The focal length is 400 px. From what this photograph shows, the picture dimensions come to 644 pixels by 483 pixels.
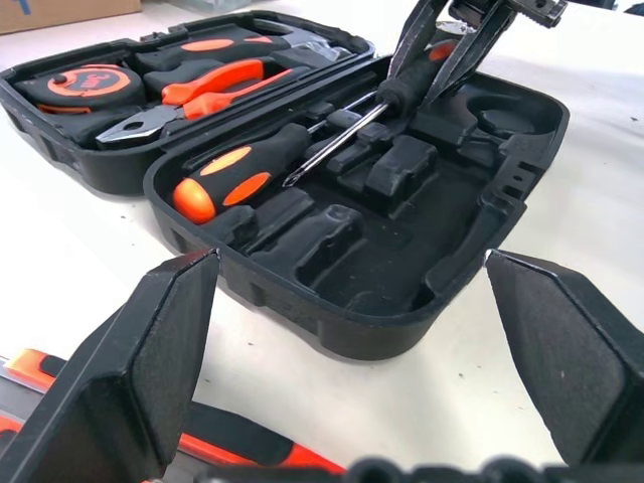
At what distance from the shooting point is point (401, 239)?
7.50 inches

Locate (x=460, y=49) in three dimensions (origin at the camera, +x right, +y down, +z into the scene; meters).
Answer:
(0.083, -0.116, 0.239)

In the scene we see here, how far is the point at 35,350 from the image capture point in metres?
0.124

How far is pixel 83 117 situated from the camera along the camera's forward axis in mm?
216

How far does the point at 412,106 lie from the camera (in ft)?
0.794

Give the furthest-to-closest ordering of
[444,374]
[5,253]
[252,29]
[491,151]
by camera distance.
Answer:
[252,29] → [491,151] → [5,253] → [444,374]

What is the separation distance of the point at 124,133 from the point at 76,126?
0.092ft

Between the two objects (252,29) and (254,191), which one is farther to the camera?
(252,29)

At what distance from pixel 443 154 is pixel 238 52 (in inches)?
6.77

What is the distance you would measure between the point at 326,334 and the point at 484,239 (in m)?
0.077

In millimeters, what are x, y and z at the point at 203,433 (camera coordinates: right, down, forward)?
(-33, 53, 109)

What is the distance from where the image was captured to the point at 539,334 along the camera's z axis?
0.258 feet

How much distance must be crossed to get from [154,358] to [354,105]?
0.228 m

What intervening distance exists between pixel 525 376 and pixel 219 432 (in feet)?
0.262

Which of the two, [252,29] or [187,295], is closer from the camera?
[187,295]

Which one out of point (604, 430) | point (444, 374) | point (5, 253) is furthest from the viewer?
point (5, 253)

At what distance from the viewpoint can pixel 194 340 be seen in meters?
0.083

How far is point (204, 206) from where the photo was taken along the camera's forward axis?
16.9 centimetres

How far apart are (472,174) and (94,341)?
0.696 feet

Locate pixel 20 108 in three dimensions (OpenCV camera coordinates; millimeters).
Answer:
(-160, -71, 208)

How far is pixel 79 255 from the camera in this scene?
0.174m

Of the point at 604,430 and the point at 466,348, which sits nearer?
the point at 604,430

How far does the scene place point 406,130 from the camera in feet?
0.798
